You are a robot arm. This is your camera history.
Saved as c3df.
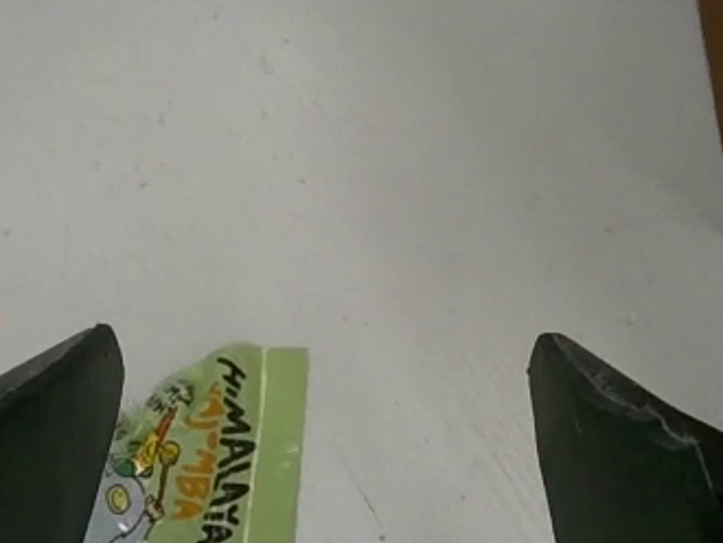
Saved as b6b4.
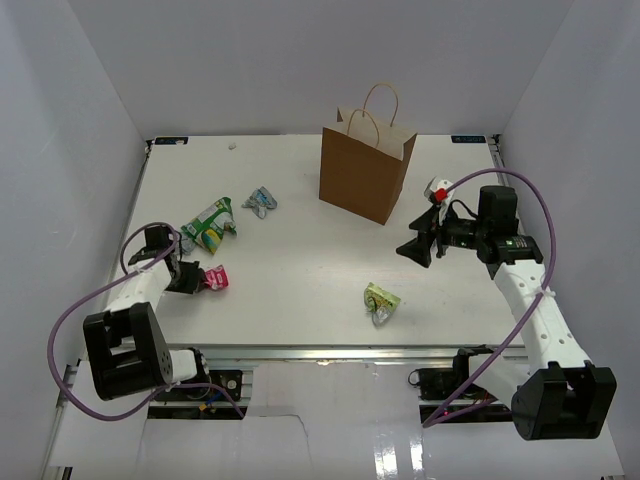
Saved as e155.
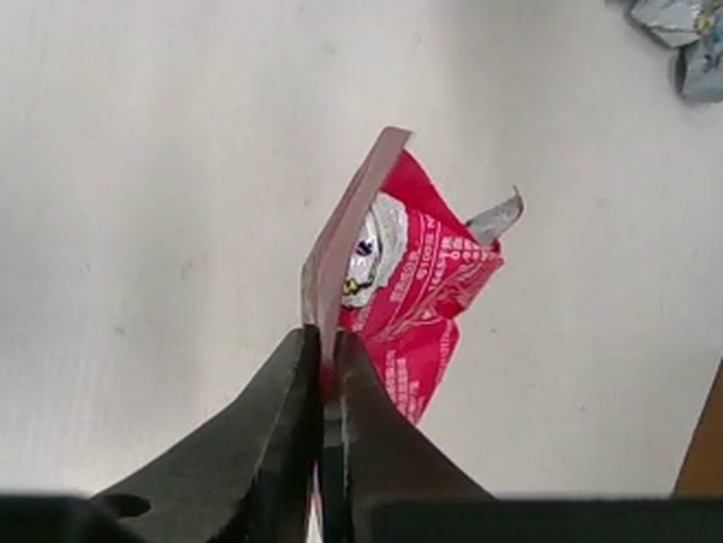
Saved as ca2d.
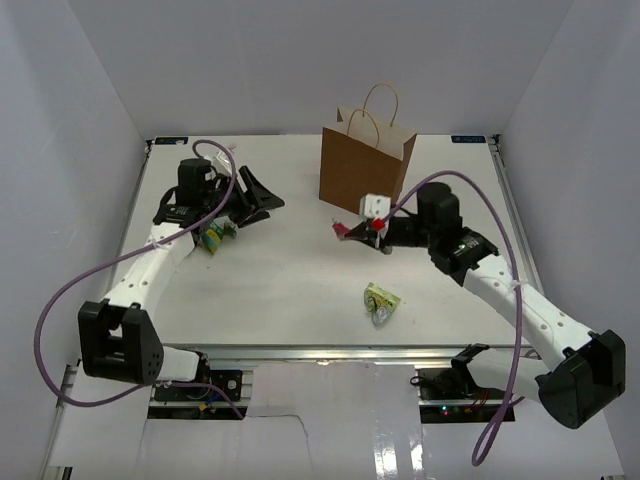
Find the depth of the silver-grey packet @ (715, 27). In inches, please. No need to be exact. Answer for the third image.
18 in
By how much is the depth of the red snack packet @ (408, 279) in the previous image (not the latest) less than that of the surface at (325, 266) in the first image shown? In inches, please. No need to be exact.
8 in
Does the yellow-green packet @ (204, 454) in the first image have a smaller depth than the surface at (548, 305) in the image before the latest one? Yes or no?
yes
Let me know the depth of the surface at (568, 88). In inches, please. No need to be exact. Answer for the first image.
15 in
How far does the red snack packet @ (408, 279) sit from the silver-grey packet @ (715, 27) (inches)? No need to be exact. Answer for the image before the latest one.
14 in
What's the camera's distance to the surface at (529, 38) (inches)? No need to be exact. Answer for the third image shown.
16 in
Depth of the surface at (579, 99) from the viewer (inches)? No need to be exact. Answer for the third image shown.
16 in
